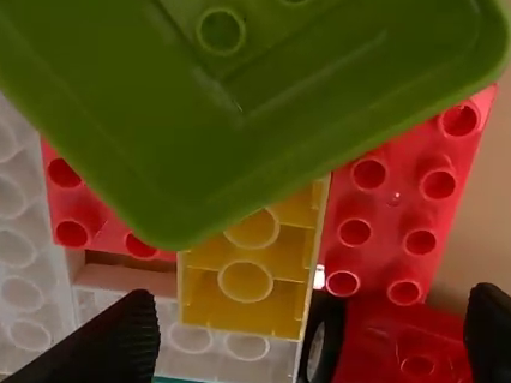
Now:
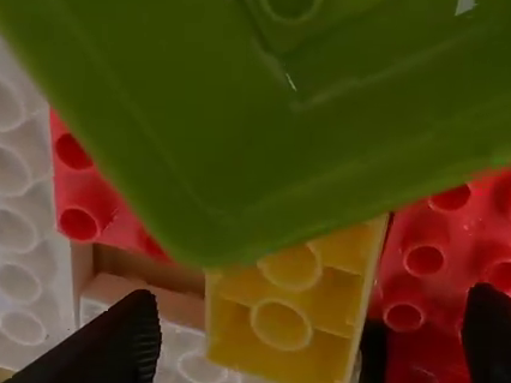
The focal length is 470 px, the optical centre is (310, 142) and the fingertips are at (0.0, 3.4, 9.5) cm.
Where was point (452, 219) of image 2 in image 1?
[374, 196]
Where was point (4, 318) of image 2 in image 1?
[12, 329]
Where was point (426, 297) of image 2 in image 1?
[360, 264]
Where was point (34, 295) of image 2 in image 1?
[37, 304]
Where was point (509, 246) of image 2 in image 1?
[422, 217]
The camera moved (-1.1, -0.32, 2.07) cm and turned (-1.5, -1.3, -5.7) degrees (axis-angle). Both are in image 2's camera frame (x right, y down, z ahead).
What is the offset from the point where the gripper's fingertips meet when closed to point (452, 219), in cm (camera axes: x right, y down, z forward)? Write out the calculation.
Same point in image 1: (374, 196)
Lens distortion: small
Without the rotation = (374, 196) rotated by (1.5, 1.3, 5.7) degrees = (380, 190)
Disparity in x = 380 − 452 = -72 px
Pixels from centre = 380 − 310 = 70 px
Depth = (focal length × move right − pixels from centre × move ahead) / disparity = (470 × (-1.1) − 70 × 2.07) / (-72) = (-517 − 144.9) / (-72) = -661.9 / (-72) = 9.2 cm
Right of the camera = (x − centre x) × depth / focal length = (452 − 310) × 9.2 / 470 = 2.8 cm
Down from the camera = (y − centre y) × depth / focal length = (219 − 142) × 9.2 / 470 = 1.5 cm
Offset = (right, down, depth) − fingertips = (2.8, 1.5, 9.2) − (0.0, 3.4, 9.5) = (2.8, -1.9, -0.3) cm
Would the fingertips close on that exact spot? no
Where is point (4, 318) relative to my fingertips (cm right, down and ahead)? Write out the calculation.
Same point in image 1: (12, 329)
Lens distortion: small
Without the rotation = (12, 329) rotated by (1.5, 1.3, 5.7) degrees = (13, 283)
Disparity in y = 283 − 318 = -35 px
Pixels from centre = 283 − 142 = 141 px
Depth = (focal length × move down − pixels from centre × move ahead) / disparity = (470 × (-0.32) − 141 × 2.07) / (-35) = (-150.4 − 291.87) / (-35) = -442.27 / (-35) = 12.6 cm
Right of the camera = (x − centre x) × depth / focal length = (4 − 310) × 12.6 / 470 = -8.2 cm
Down from the camera = (y − centre y) × depth / focal length = (318 − 142) × 12.6 / 470 = 4.7 cm
Offset = (right, down, depth) − fingertips = (-8.2, 4.7, 12.6) − (0.0, 3.4, 9.5) = (-8.2, 1.3, 3.1) cm
Would the fingertips close on that exact spot? no
